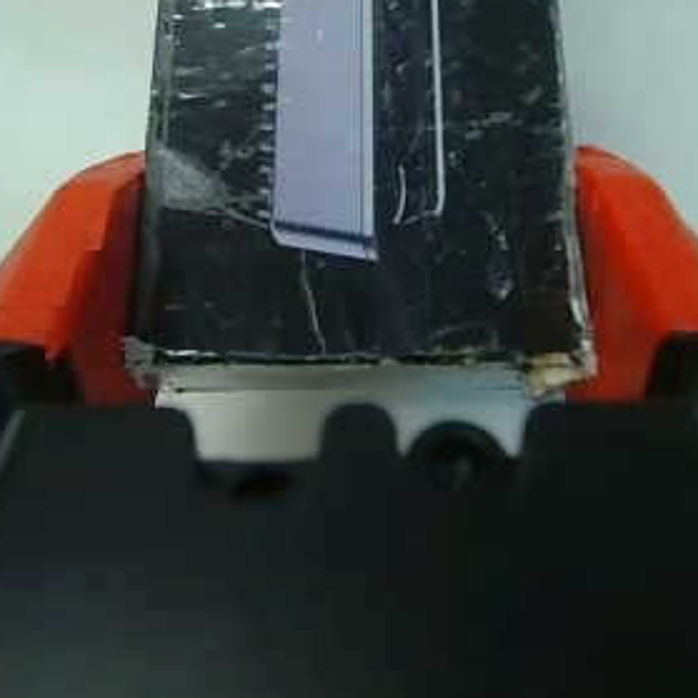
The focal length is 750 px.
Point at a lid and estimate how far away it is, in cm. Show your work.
Location: (356, 38)
Edges: (158, 20), (558, 26)
Size in the image = sqrt((558 - 158)^2 + (26 - 20)^2) = 400 px
Actual size ≈ 5.9 cm
Distance from the camera = focal length * actual size / size in the image = 750 * 5.9 / 400 = 11.1 cm
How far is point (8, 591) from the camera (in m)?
0.05
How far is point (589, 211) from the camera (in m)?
0.11
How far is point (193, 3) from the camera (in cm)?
11.2
